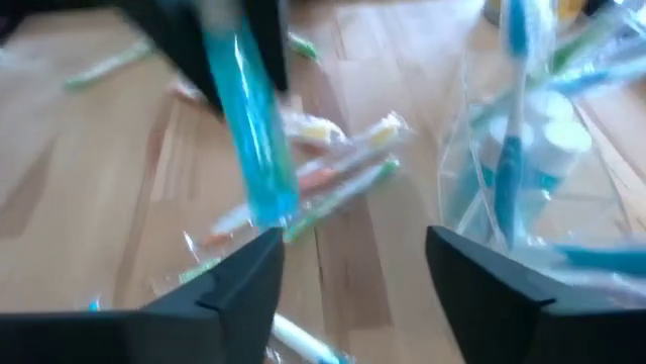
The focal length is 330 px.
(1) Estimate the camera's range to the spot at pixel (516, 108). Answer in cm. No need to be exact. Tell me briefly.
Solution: The depth is 15 centimetres.
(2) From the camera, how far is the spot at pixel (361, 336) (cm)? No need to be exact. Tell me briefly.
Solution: Close to 20 centimetres.
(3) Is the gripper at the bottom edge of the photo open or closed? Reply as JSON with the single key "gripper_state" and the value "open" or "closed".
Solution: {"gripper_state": "open"}
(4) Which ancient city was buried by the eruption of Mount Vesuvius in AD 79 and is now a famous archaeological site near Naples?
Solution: The city was Pompeii.
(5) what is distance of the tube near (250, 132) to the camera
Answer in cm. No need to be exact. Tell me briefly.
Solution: 12 centimetres, roughly.
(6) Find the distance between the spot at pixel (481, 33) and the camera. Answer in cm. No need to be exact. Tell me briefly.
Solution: Maybe 39 centimetres.
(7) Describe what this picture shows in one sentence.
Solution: A blurry view from a gripper shows a wooden surface scattered with slim, colorful items, some in clear wrappers, with a clear container on the right and a translucent blue object hanging down from a dark shape at the top.
